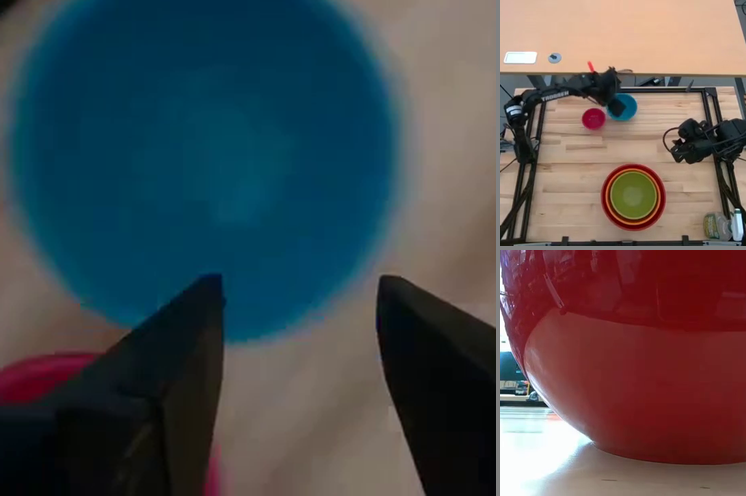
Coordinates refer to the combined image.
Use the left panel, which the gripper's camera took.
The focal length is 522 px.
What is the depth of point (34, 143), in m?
0.190
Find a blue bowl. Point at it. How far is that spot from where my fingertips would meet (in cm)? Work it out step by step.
Where the fingertips would meet: at (312, 302), depth ≈ 11.0 cm
Blue bowl: at (204, 135), depth ≈ 24.8 cm
Ahead = object depth − fingertip depth = 24.8 − 11.0 = 13.8 cm
Right of the fingertips ≈ -3.8 cm
Down from the fingertips ≈ -5.5 cm
Straight-line distance = √(ahead² + right² + down²) = √(13.8² + (-3.8)² + (-5.5)²) = 15.3 cm
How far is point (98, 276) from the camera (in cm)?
19.1
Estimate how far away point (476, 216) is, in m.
0.289
